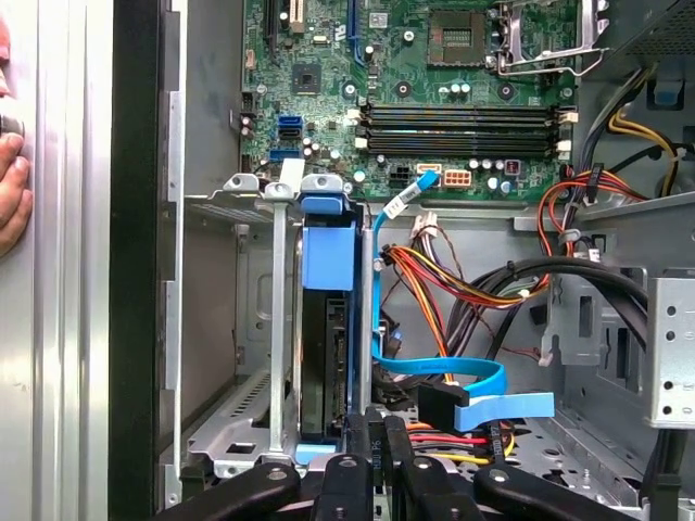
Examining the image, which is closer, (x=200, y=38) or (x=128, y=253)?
(x=128, y=253)

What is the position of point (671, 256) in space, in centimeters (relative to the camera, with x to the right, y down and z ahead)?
(16.1, -0.5, 21.1)

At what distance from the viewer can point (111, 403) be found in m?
0.170

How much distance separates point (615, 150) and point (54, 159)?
0.443 meters

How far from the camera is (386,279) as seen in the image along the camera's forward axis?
0.336 m

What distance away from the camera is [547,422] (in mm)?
271

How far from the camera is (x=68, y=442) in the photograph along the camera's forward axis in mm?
353

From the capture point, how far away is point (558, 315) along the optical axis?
10.86 inches

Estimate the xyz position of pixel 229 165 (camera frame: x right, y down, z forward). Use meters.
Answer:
(-0.084, -0.072, 0.307)

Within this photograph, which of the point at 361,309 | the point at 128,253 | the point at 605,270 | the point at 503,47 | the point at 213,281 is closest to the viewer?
the point at 128,253

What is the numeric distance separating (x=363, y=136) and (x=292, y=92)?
0.064 metres

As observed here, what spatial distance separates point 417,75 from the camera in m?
0.318

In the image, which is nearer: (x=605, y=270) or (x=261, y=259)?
(x=605, y=270)

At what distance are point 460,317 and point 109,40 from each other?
0.348 metres

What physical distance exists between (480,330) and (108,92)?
1.158 ft

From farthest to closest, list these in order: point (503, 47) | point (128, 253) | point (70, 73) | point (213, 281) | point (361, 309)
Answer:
point (70, 73) > point (503, 47) > point (213, 281) > point (361, 309) > point (128, 253)

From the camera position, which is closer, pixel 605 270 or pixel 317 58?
pixel 605 270

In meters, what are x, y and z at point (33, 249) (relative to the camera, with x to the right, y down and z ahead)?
(-0.260, -0.014, 0.350)

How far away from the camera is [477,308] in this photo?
28.0cm

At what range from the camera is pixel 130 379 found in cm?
17.0

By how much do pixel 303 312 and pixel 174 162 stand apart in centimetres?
8.2

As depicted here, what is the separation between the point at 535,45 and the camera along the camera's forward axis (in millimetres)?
313

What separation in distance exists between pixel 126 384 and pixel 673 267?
0.841 ft
